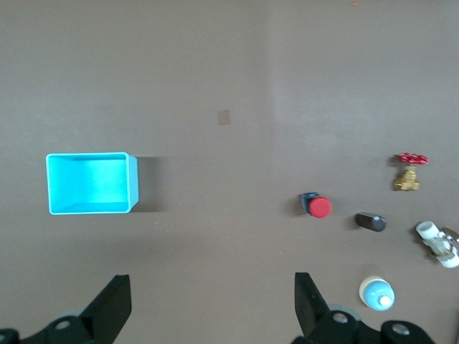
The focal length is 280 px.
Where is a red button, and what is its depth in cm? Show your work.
Location: (319, 206)
Endpoints: (309, 207), (331, 207)
Span in pixels = 331 - 309 = 22 px
Physical span ~ 3.9 cm
Distance = focal length * physical span / span in pixels = 280 * 3.9 / 22 = 49.6 cm
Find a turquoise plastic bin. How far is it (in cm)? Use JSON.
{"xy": [88, 183], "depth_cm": 55.6}
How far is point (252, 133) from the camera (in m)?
0.555
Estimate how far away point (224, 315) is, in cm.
57.8
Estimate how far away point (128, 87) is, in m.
0.546
